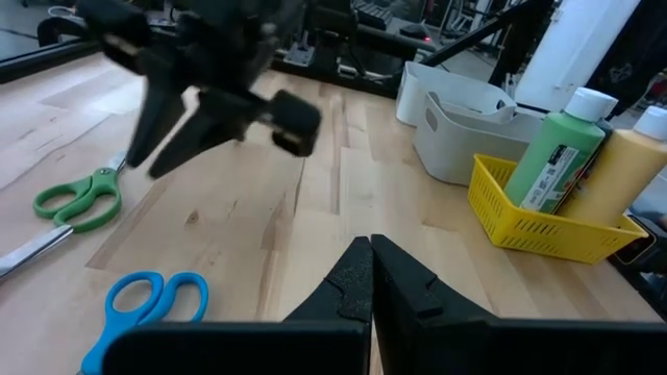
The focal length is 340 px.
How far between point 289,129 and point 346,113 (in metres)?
0.345

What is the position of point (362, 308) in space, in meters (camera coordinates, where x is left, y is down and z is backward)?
(-0.005, 0.022, -0.063)

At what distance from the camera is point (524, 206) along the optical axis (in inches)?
12.95

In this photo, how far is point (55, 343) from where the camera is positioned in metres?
0.183

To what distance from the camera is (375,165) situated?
448 millimetres

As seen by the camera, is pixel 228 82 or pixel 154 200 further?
pixel 154 200

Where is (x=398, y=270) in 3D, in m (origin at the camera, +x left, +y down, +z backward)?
(-0.015, 0.019, -0.079)

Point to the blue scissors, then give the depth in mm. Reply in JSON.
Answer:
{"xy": [146, 311], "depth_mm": 203}

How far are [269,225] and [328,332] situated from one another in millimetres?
273

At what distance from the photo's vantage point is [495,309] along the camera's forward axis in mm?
278

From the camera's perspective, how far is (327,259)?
0.929 ft

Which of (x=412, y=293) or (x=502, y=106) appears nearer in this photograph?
(x=412, y=293)

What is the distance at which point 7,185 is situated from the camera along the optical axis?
0.268 meters

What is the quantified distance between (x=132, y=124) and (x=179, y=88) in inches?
7.35

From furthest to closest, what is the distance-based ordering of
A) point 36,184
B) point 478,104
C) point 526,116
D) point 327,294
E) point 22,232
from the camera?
point 478,104 → point 526,116 → point 36,184 → point 22,232 → point 327,294

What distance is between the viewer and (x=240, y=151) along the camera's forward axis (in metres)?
0.396

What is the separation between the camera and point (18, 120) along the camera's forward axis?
0.342 metres

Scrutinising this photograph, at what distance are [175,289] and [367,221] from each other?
184mm
